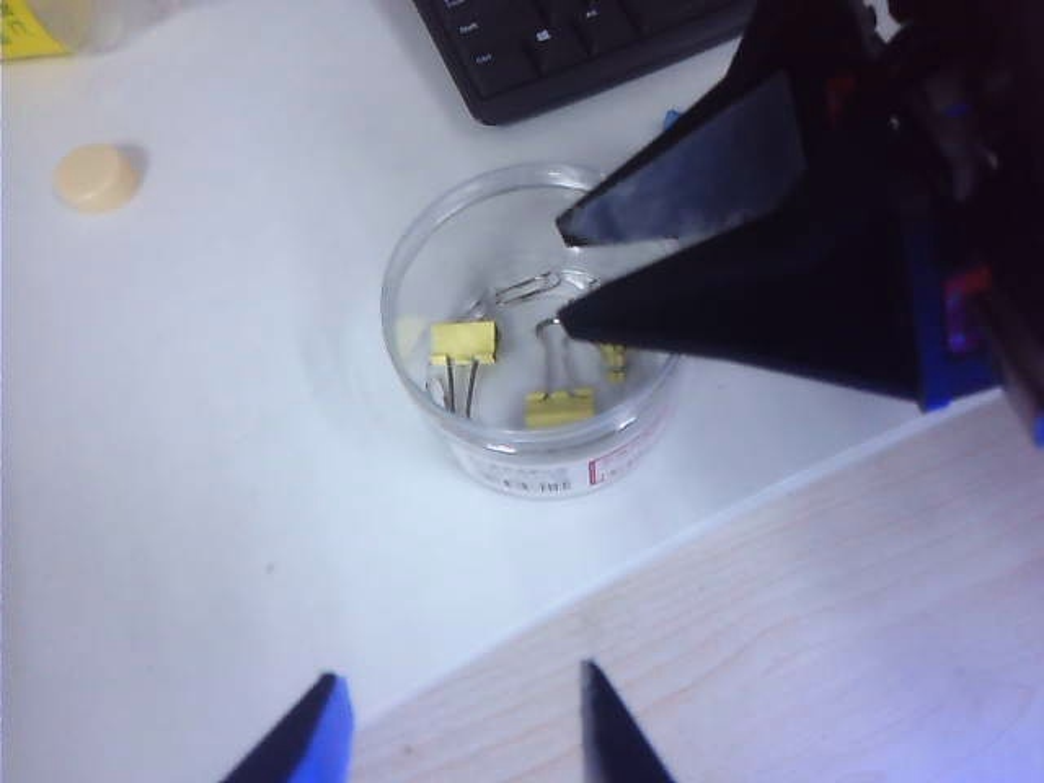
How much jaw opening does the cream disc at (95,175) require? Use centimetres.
The cream disc at (95,175): about 3.3 centimetres.
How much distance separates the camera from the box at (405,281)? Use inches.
Looks like 9.6 inches.
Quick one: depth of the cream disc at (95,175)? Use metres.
0.335 metres, roughly.
